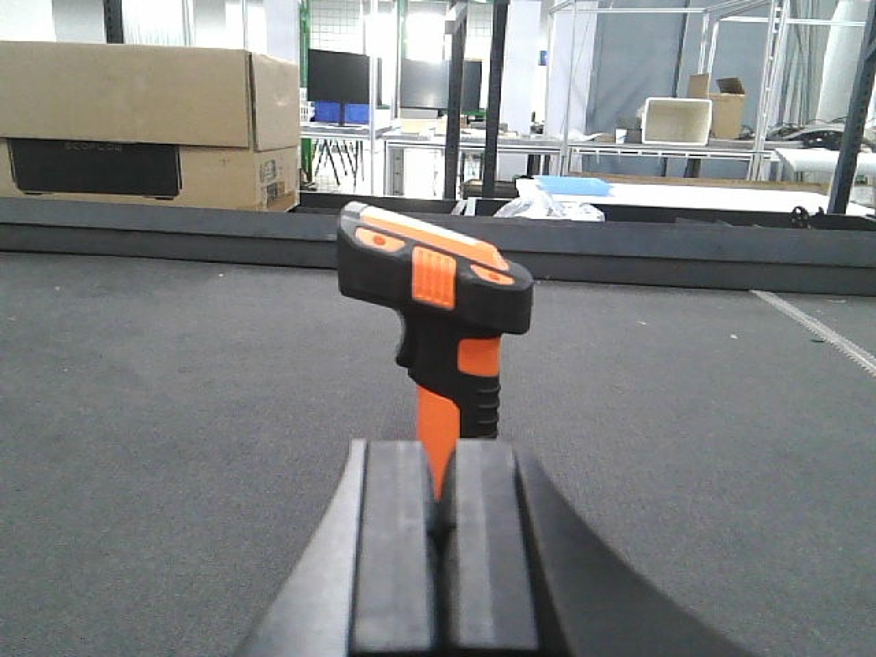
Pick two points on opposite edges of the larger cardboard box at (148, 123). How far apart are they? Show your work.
Real size ≈ 21.9 cm
Edge pixels: (144, 201), (152, 47)
Apparent size = √((152 − 144)² + (201 − 47)²) = 154 px
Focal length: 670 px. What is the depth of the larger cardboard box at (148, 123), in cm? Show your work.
Distance = focal length × real size / apparent size = 670 × 21.9 / 154 = 95.3 cm
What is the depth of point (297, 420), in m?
0.526
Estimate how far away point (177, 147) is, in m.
0.987
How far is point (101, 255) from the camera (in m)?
1.004
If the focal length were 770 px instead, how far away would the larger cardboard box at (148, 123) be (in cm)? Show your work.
Distance = focal length × real size / apparent size = 770 × 21.9 / 154 = 109.5 cm
